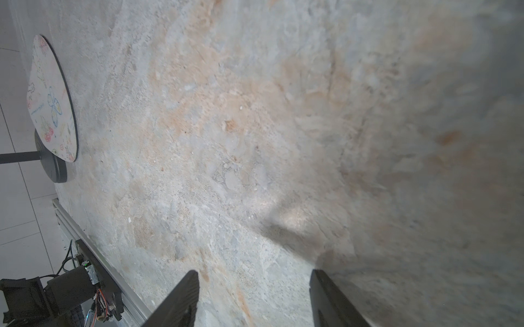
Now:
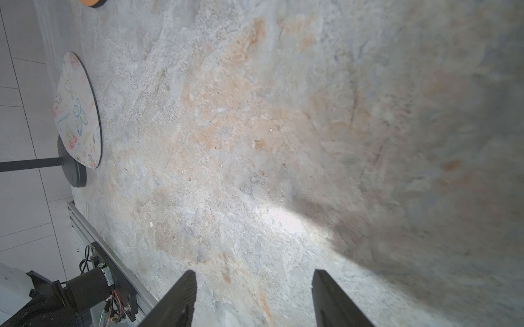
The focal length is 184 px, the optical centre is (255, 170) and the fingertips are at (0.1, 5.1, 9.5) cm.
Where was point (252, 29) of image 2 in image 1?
out of view
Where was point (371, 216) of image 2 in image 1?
[354, 204]
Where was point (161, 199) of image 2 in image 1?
[137, 192]
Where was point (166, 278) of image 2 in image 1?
[147, 276]
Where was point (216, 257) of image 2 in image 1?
[193, 253]
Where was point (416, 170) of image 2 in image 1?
[405, 146]
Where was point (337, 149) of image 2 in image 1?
[314, 126]
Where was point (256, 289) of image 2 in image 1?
[234, 288]
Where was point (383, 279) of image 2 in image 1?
[367, 278]
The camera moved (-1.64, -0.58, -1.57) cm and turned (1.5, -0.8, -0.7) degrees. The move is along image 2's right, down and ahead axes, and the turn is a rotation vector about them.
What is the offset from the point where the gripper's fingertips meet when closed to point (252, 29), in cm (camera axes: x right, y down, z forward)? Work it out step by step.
Same point in image 1: out of view, so can't triangulate
Depth by eye ≈ 11.4 cm
Right of the camera ≈ -0.2 cm
Down from the camera ≈ -8.2 cm
Offset = (right, down, depth) - fingertips = (-0.2, -8.2, 11.4) - (0.1, 5.1, 9.5) = (-0.3, -13.3, 1.9) cm
Between the fingers? no
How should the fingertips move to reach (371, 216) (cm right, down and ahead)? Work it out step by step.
Same point in image 1: (354, 204)
Lens distortion: small
Without the rotation = (354, 204) rotated by (-1.5, 0.8, 0.7) degrees = (357, 211)
Parallax in x = 357 - 371 = -14 px
Pixels from centre = 357 - 255 = 102 px
Depth = (focal length × move right - pixels from centre × move ahead) / parallax = (184 × (-1.64) - 102 × (-1.57)) / (-14) = (-301.76 - (-160.14)) / (-14) = -141.62 / (-14) = 10.1 cm
Right of the camera = (x - centre x) × depth / focal length = (371 - 255) × 10.1 / 184 = 6.4 cm
Down from the camera = (y - centre y) × depth / focal length = (216 - 170) × 10.1 / 184 = 2.5 cm
Offset = (right, down, depth) - fingertips = (6.4, 2.5, 10.1) - (0.1, 5.1, 9.5) = (6.3, -2.6, 0.6) cm
Between the fingers? no
